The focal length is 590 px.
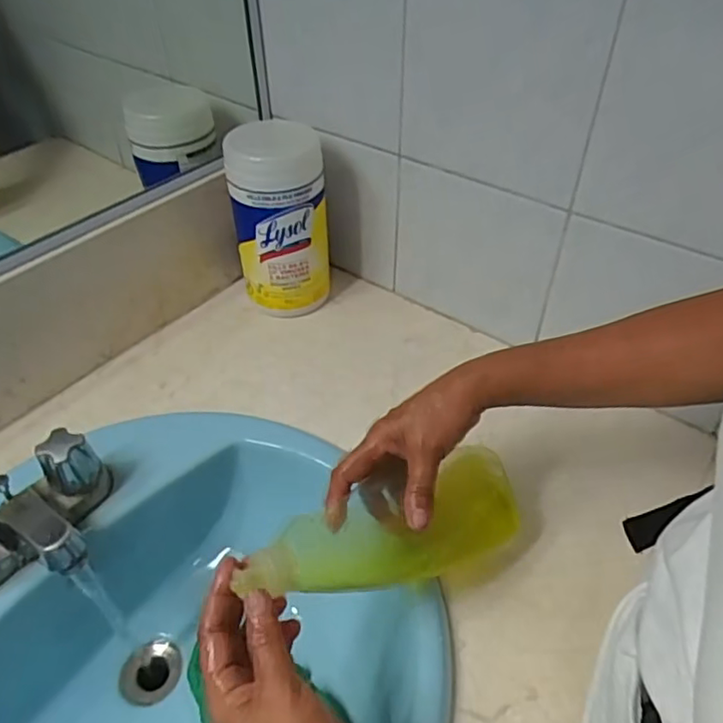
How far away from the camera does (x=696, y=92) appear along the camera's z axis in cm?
45.1

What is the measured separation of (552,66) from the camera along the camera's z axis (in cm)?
51.1

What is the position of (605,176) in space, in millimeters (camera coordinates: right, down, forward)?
(218, -165, 532)

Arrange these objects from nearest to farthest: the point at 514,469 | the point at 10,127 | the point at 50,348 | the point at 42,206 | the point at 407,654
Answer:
the point at 407,654 < the point at 514,469 < the point at 50,348 < the point at 42,206 < the point at 10,127

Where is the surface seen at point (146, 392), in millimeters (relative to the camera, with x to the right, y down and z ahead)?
(-246, 36, 678)

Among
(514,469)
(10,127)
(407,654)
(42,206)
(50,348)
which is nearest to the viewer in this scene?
(407,654)

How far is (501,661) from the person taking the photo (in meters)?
0.450

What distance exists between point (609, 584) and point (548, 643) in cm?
7.6

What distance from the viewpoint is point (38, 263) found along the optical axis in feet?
1.920

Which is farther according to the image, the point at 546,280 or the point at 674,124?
the point at 546,280

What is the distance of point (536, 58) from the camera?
1.708 ft

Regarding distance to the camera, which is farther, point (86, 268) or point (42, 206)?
point (42, 206)

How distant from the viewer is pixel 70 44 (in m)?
0.958

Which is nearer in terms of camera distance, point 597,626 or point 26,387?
point 597,626

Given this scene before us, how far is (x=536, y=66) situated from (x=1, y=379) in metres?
0.604

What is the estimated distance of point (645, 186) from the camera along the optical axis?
0.512 meters

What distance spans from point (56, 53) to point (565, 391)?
1.033 meters

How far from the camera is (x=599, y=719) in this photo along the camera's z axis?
1.226 ft

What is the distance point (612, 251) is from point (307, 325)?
35.9 cm

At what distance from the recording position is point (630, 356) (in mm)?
407

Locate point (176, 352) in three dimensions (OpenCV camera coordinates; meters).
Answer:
(-0.224, -0.011, 0.717)

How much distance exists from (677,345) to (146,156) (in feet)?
2.076

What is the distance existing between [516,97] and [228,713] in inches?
21.14
